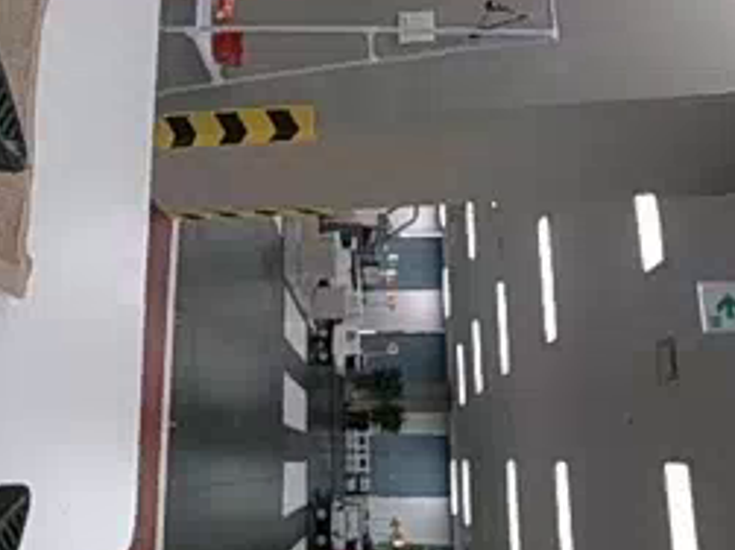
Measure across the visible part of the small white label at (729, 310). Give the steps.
True span ~ 22.1 cm
Opposite edges: (729, 282), (729, 332)
Apparent span = 332 - 282 = 50 px
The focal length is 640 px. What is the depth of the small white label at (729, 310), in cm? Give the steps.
Depth = focal length * true span / apparent span = 640 * 22.1 / 50 = 282.9 cm
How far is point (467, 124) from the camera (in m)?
2.219
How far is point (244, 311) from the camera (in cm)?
488.3
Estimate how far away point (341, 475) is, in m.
11.758
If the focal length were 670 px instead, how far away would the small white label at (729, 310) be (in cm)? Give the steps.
Depth = focal length * true span / apparent span = 670 * 22.1 / 50 = 296.1 cm
